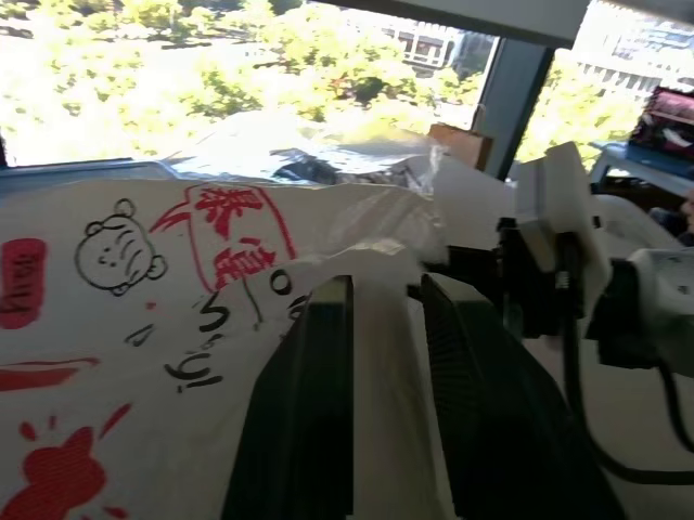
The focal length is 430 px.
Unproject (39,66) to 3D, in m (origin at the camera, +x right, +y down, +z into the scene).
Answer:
(-0.616, -0.393, 0.839)

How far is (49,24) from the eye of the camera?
82.3cm

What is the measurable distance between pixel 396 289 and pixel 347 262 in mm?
16

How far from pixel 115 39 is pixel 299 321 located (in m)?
1.053

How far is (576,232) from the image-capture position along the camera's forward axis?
17.2cm

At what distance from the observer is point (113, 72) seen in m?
0.900

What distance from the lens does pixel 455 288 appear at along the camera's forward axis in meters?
0.088

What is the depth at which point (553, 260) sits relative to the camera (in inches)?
7.17

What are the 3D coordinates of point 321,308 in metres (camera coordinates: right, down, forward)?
(-0.005, 0.008, 0.077)

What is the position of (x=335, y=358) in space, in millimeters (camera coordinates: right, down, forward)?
(-2, 15, 67)

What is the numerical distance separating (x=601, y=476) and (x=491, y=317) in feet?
0.091

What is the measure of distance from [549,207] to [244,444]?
0.494ft

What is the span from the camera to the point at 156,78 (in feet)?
3.088

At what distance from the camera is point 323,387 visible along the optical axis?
0.063 m

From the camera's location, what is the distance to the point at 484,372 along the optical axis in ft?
0.212

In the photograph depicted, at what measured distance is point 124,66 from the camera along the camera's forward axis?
905mm
